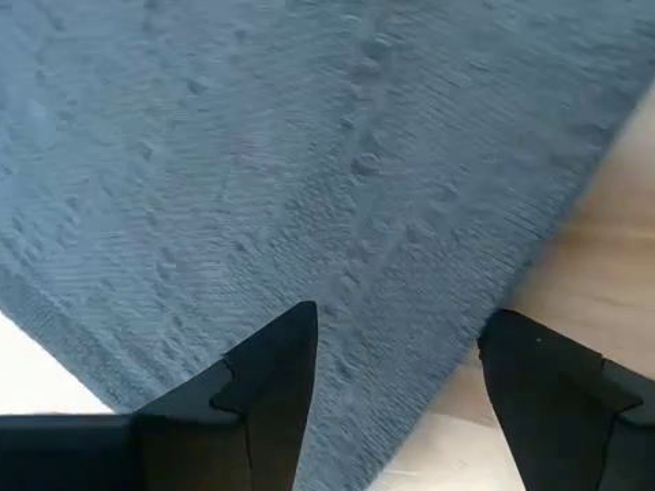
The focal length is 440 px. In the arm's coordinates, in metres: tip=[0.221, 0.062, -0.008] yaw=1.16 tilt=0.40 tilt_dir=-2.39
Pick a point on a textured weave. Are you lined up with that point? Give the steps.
Textured weave: pixel (212, 161)
Where the gripper would land: (409, 315)
Gap right in the picture ≈ -0.062 m
Gap up in the picture ≈ 0.039 m
Picture right, in the arm's axes = (cos(yaw), sin(yaw)) = (cos(1.16), sin(1.16)) = (0.399, 0.917)
Picture up, in the arm's axes = (-sin(yaw), cos(yaw)) = (-0.917, 0.399)
Move = gap right × picture right + gap up × picture up = -0.062 × (0.399, 0.917) + 0.039 × (-0.917, 0.399) = (-0.061, -0.041) m
Target = tip + move = (0.221, 0.062) + (-0.061, -0.041) = (0.160, 0.021) m
Length of the move = √((-0.061)² + (-0.041)²) = 0.073 m
Lined up (within 0.02 m)? 0.073 ≥ 0.02, so no
